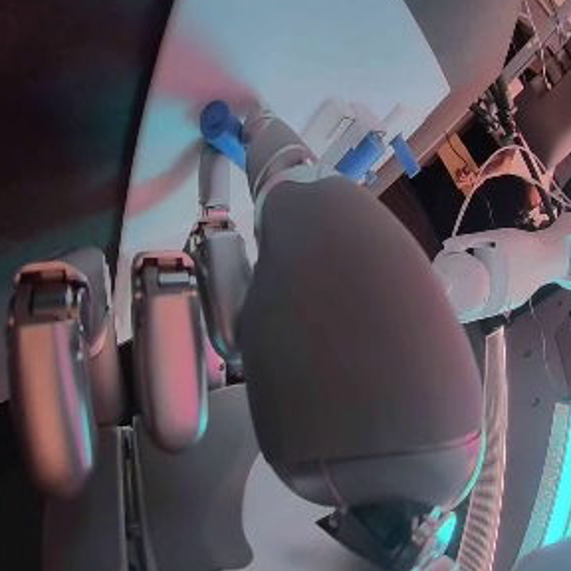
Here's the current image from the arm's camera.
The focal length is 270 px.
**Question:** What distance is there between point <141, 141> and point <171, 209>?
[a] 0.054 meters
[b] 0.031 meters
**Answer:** [a]

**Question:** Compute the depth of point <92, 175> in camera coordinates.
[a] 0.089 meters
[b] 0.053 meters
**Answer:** [a]

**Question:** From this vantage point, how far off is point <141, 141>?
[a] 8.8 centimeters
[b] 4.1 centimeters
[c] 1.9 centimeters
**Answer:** [a]

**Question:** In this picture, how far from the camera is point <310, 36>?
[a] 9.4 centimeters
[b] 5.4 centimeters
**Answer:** [a]

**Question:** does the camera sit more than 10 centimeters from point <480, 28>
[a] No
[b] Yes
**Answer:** [b]

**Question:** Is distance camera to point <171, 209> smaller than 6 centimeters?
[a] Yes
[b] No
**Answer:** [b]

